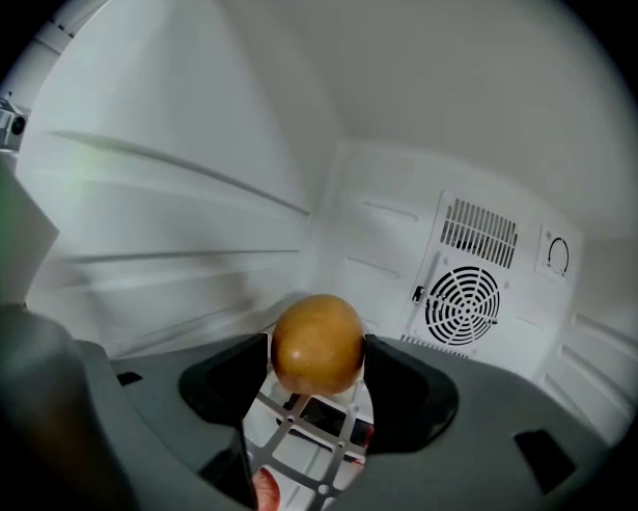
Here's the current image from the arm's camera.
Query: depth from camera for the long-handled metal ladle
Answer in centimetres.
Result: Not in view.
Query: Can the camera see the round orange-brown fruit right now? Yes or no?
Result: Yes.
